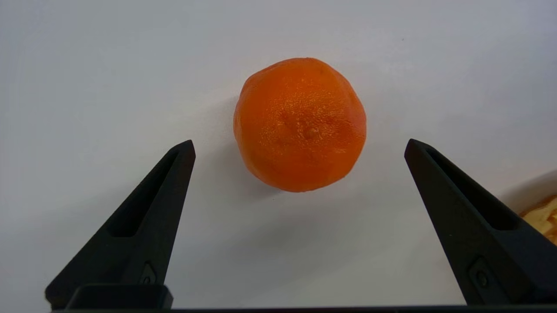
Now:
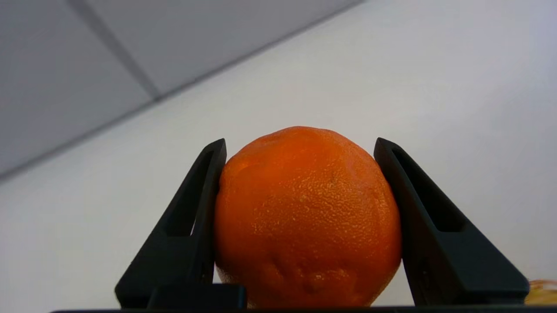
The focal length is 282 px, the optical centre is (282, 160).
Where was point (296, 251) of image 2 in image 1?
moved
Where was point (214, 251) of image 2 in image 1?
on the gripper
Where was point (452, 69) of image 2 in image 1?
out of view
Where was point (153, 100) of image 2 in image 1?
out of view
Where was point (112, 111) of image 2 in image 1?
out of view
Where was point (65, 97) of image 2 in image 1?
out of view
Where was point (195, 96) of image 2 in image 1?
out of view
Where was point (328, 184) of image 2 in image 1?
moved
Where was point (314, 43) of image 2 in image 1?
out of view
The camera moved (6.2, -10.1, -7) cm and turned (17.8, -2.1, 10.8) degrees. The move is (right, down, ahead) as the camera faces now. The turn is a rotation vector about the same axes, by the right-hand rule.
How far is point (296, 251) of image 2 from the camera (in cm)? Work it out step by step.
In image 1: it moved, so can't triangulate
Estimated depth ≈ 7.7 cm
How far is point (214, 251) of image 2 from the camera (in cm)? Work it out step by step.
In image 1: it moves with the camera, so can't triangulate
Estimated depth ≈ 9.2 cm
